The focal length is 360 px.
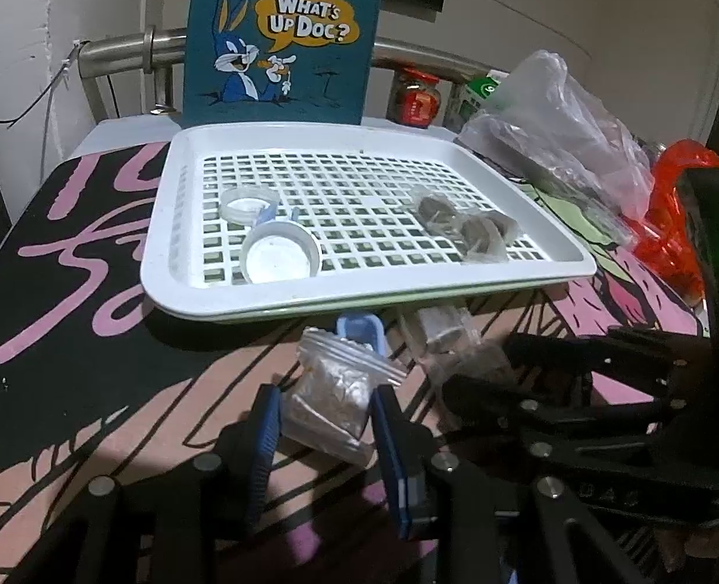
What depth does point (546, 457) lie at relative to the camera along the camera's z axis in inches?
3.53

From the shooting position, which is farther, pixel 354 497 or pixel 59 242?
pixel 59 242

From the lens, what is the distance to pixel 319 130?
1.131 feet

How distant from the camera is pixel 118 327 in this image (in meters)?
0.157

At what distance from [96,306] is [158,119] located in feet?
1.298

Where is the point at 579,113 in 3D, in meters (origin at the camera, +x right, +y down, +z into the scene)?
(0.329, -0.260, 0.405)

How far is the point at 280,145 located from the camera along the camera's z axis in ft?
1.101

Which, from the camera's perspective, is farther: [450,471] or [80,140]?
[80,140]

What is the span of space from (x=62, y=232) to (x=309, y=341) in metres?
0.225

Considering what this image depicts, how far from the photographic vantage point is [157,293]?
0.446ft

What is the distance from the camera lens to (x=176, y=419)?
0.132 m

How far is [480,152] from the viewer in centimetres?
50.4

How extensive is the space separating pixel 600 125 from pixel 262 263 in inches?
21.51

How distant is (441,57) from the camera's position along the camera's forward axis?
570 mm

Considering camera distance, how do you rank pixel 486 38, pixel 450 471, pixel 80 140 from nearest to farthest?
pixel 450 471, pixel 80 140, pixel 486 38

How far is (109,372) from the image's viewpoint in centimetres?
13.7

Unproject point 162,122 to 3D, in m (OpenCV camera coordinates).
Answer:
(-0.274, -0.247, 0.414)

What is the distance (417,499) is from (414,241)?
0.659 feet

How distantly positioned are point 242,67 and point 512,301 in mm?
429

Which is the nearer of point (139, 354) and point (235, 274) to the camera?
point (139, 354)

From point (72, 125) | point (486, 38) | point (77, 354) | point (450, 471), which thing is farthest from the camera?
point (486, 38)

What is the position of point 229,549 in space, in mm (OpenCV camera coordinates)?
(-44, 93, 98)

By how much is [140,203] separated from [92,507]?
260mm
